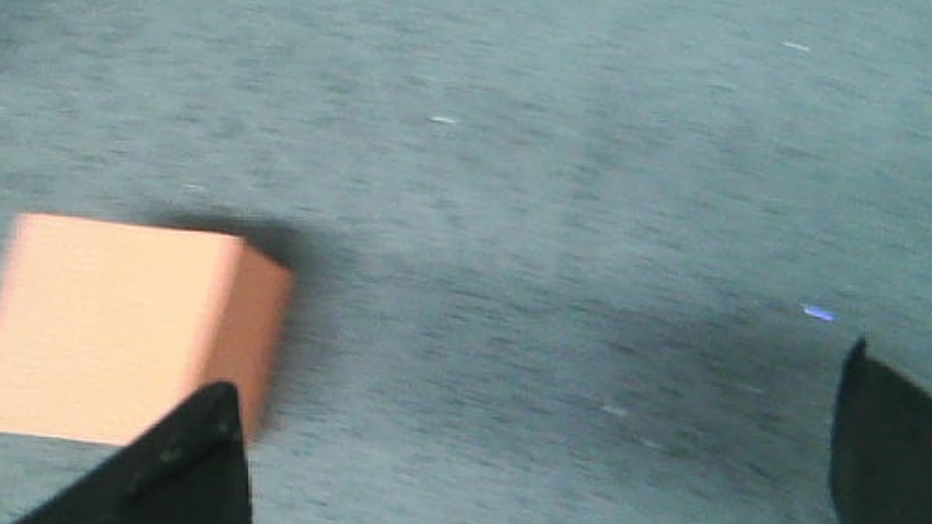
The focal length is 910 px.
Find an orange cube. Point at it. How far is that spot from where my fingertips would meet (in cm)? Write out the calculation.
Where the fingertips would meet: pixel (547, 437), depth ≈ 11.7 cm
Orange cube: pixel (112, 319), depth ≈ 25.0 cm
Ahead = object depth − fingertip depth = 25.0 − 11.7 = 13.3 cm
Right of the fingertips ≈ -11.5 cm
Down from the fingertips ≈ 0.4 cm
Distance = √(ahead² + right² + down²) = √(13.3² + (-11.5)² + 0.4²) = 17.6 cm
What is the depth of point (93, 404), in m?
0.244
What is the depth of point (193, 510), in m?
0.096
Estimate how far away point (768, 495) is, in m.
0.295
